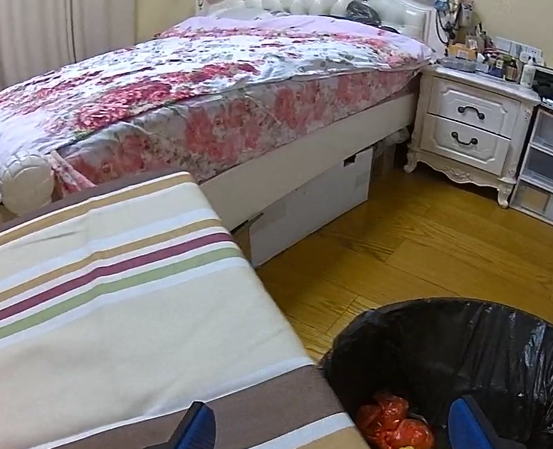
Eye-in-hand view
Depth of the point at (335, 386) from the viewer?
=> around 10.2 inches
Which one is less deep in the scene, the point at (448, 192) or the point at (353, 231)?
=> the point at (353, 231)
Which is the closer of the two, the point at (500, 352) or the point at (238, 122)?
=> the point at (500, 352)
